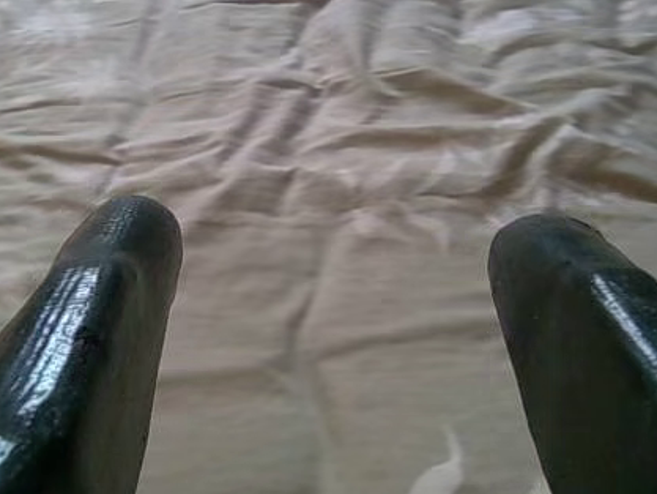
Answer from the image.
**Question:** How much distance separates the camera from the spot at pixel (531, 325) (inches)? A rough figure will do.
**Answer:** Roughly 4 in

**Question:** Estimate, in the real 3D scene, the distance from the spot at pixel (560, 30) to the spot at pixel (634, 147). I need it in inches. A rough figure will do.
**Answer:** Roughly 6 in

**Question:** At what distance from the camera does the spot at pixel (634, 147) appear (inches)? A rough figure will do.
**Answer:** Roughly 18 in

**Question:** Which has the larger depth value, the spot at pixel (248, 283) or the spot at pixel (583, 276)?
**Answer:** The spot at pixel (248, 283)

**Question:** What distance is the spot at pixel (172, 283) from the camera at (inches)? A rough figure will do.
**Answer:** Roughly 4 in

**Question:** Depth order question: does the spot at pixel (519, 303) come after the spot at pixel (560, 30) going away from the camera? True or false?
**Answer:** False

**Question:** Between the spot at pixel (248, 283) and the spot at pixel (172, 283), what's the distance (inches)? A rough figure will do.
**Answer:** Roughly 12 in

